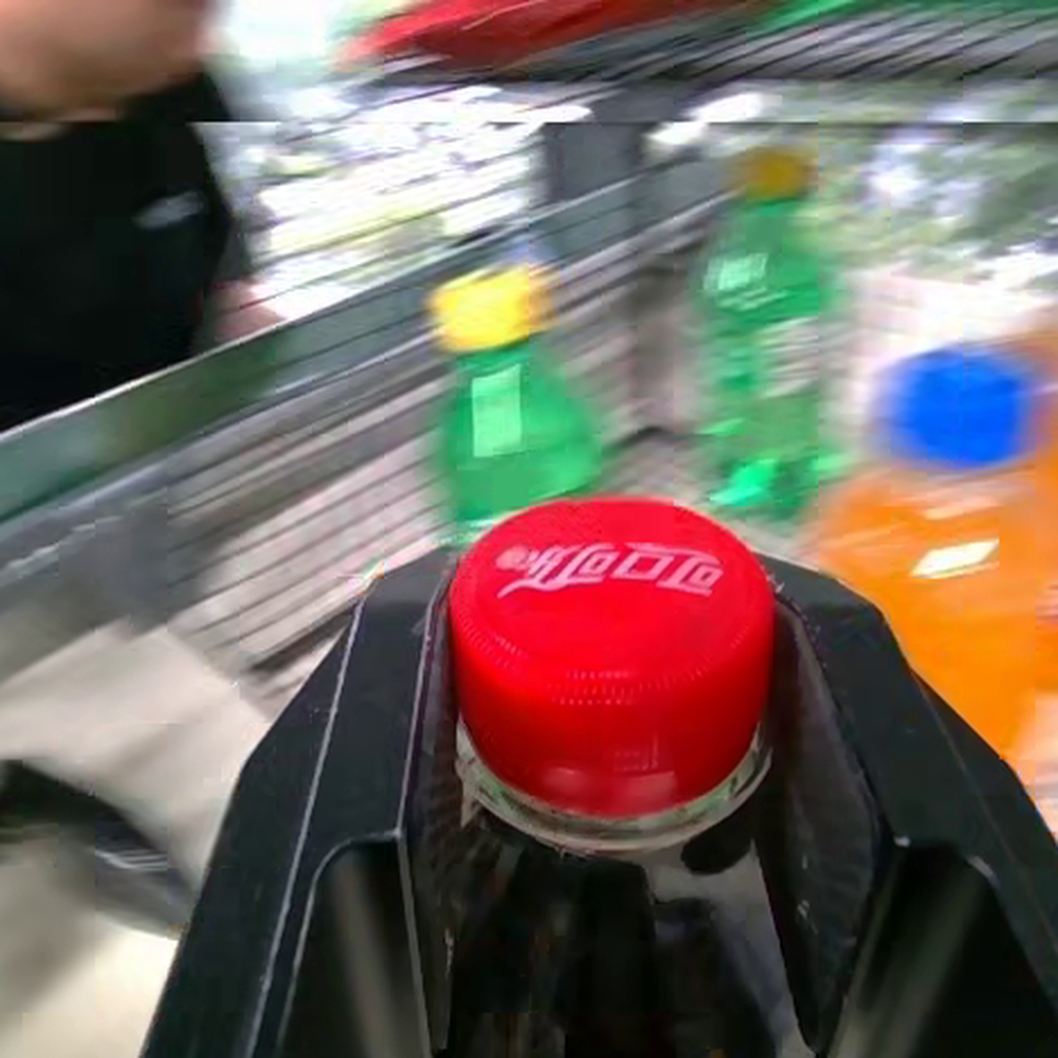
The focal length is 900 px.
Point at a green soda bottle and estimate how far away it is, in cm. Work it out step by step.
Location: (767, 283)
Endpoints: (702, 337), (833, 332)
Apparent size = sqrt((833 - 702)^2 + (337 - 332)^2) = 131 px
Actual size ≈ 5.6 cm
Distance = focal length * actual size / apparent size = 900 * 5.6 / 131 = 38.5 cm
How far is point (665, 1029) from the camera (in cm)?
7.8
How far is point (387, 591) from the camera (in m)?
0.083
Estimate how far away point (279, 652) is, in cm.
39.1
